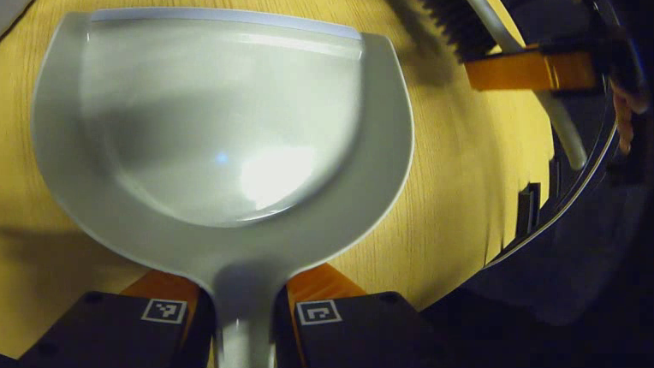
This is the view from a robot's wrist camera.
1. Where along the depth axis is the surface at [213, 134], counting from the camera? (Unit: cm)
Looks like 12.9 cm.
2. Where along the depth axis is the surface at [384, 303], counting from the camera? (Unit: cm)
Looks like 8.6 cm.
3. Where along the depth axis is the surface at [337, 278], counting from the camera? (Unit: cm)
Looks like 10.9 cm.
